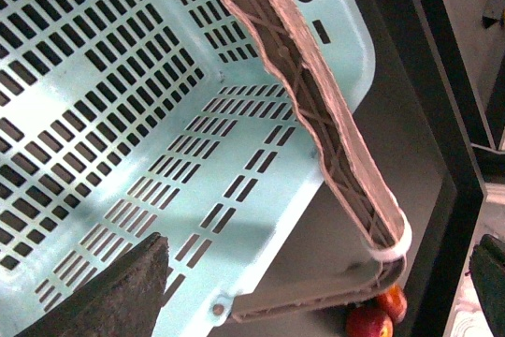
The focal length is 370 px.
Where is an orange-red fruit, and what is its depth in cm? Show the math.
Pixel: (394, 300)
Endpoints: (385, 311), (405, 297)
Size in pixels = √((405 - 385)² + (311 - 297)²) = 24 px
Actual size ≈ 4.7 cm
Depth = focal length · actual size / size in pixels = 370 · 4.7 / 24 = 72.5 cm
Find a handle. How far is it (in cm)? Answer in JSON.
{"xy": [312, 116], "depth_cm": 13.1}
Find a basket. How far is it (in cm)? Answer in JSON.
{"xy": [126, 78], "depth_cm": 38.1}
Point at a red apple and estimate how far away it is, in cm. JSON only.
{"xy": [368, 329], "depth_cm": 66.9}
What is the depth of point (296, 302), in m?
0.203
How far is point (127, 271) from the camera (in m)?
0.081
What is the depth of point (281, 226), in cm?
25.0
